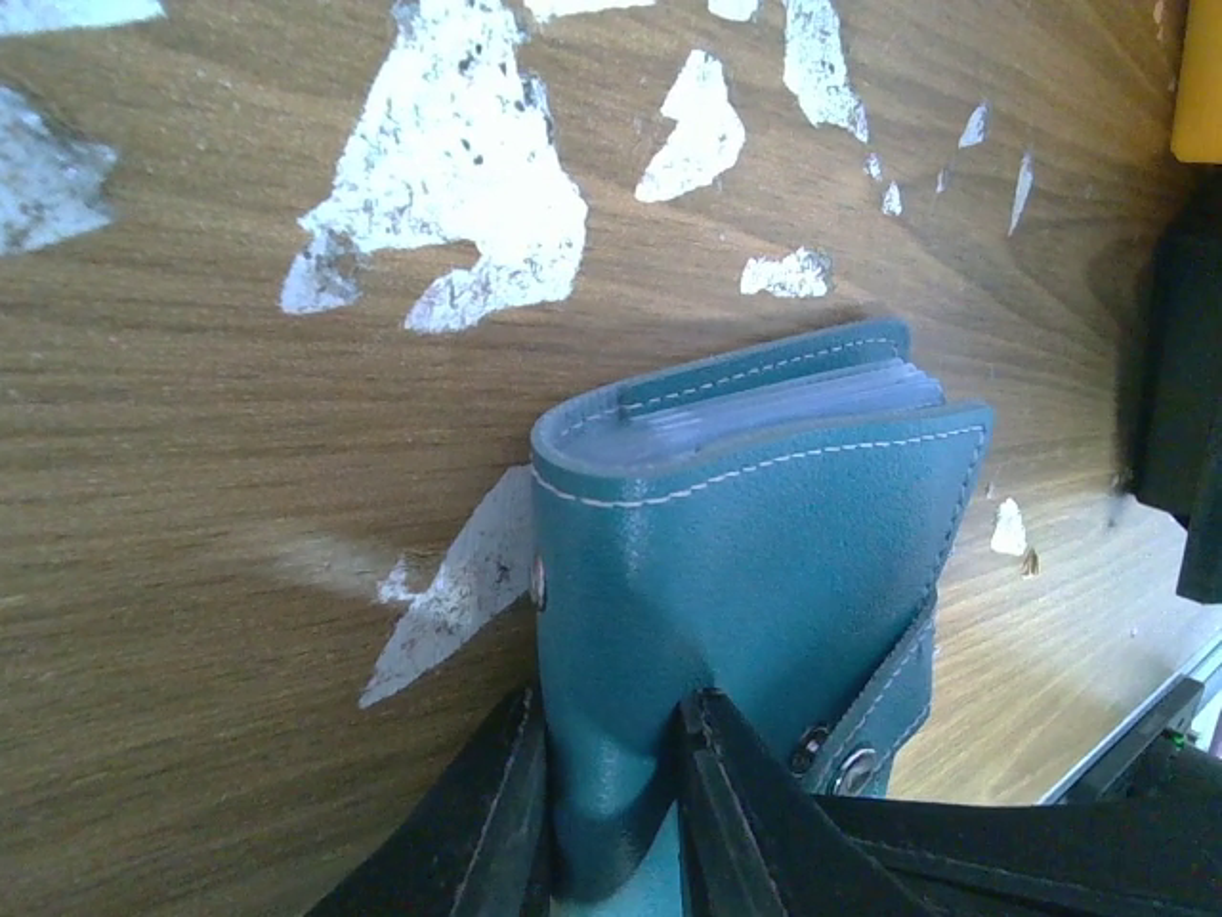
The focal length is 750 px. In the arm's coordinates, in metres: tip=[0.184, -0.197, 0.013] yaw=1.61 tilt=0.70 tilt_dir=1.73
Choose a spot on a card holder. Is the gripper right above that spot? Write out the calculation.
Card holder: at (760, 568)
Going straight down, the gripper lands at: (614, 735)
Offset right in the picture: about 0.013 m
Offset up in the picture: about 0.025 m
Picture right, in the arm's axes = (cos(yaw), sin(yaw)) = (cos(1.61), sin(1.61)) = (-0.039, 0.999)
Picture up, in the arm's axes = (-sin(yaw), cos(yaw)) = (-0.999, -0.039)
Move = offset right * picture right + offset up * picture up = 0.013 * (-0.039, 0.999) + 0.025 * (-0.999, -0.039) = (-0.025, 0.012) m
Target = tip + move = (0.184, -0.197) + (-0.025, 0.012) = (0.159, -0.185) m
Length of the move = sqrt((-0.025)^2 + 0.012^2) = 0.028 m
Lined up (within 0.02 m)? 0.028 >= 0.02, so no
